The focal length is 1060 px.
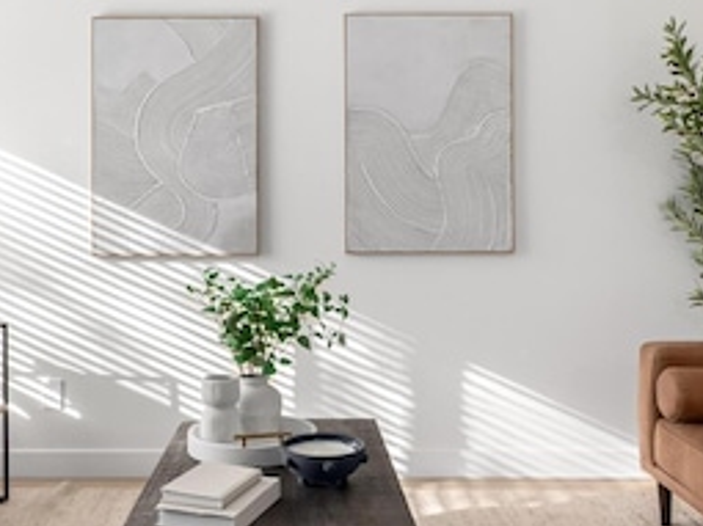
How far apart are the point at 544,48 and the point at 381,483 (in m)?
2.58

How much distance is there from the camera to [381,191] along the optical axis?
4.59 m

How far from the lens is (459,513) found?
13.6 feet

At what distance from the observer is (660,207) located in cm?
461

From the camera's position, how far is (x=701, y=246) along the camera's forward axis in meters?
4.63

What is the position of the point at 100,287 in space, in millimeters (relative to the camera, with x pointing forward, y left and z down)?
(4605, 1100, 108)

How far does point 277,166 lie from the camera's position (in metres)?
4.61

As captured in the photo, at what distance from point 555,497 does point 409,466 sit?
0.64m

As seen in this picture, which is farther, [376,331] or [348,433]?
[376,331]

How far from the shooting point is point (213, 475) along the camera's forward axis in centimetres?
235

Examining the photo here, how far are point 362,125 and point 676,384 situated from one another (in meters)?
1.71

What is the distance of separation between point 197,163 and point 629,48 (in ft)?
6.37

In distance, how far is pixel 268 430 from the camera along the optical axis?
9.41ft

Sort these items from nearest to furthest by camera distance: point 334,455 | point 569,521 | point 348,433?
point 334,455 < point 348,433 < point 569,521

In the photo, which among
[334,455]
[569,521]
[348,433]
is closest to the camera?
[334,455]

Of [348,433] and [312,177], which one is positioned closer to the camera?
[348,433]

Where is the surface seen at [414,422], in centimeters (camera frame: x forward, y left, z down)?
(466, -27, 70)

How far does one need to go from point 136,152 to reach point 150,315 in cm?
71

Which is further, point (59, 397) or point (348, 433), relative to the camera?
point (59, 397)

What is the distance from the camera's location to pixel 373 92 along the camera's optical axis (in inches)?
180

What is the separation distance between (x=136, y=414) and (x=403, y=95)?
1818mm

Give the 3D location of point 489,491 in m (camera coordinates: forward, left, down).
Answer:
(4.49, -0.57, 0.96)

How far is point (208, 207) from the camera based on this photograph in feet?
15.0
